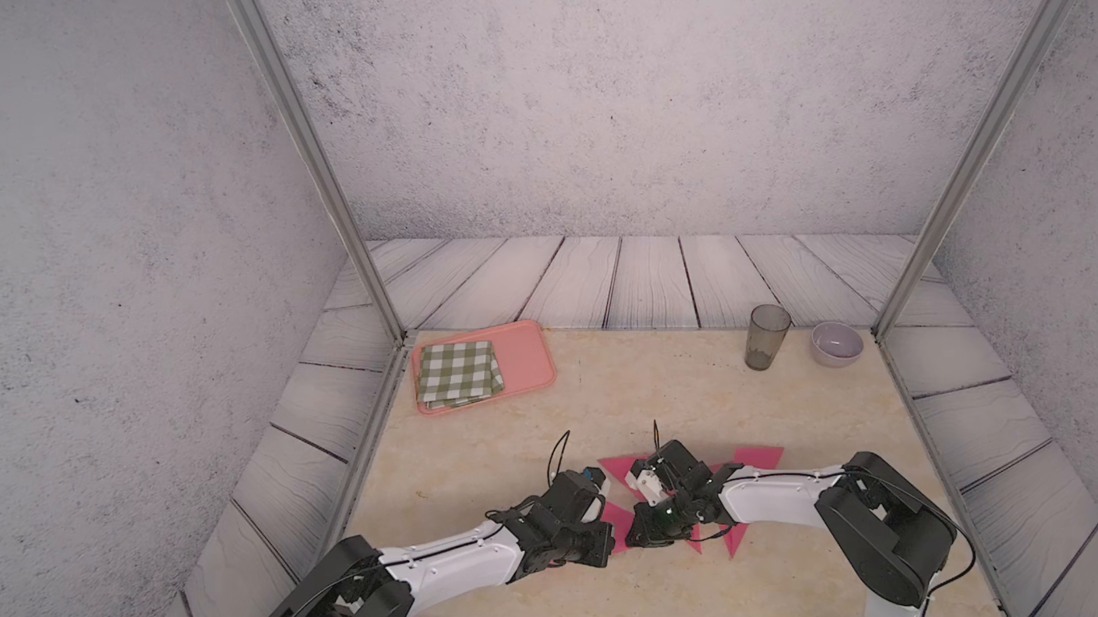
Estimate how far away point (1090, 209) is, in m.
0.73
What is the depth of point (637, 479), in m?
0.88
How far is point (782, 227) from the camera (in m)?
1.07
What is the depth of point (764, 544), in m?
0.89
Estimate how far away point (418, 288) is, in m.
1.19
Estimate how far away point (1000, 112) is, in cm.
86.2
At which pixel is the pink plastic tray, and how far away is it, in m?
(524, 349), 1.206 m
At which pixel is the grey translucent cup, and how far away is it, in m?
(768, 328), 1.070 m
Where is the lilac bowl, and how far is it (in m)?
(834, 343), 1.165 m
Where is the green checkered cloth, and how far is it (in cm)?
(450, 376), 113.9 cm
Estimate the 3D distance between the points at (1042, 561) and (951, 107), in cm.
77.0
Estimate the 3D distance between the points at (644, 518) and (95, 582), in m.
0.66
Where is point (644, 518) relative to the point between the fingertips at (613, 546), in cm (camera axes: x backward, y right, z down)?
5.3, 5.0, -6.3
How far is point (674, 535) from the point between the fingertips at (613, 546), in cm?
11.7
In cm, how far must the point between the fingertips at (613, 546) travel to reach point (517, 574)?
27.4
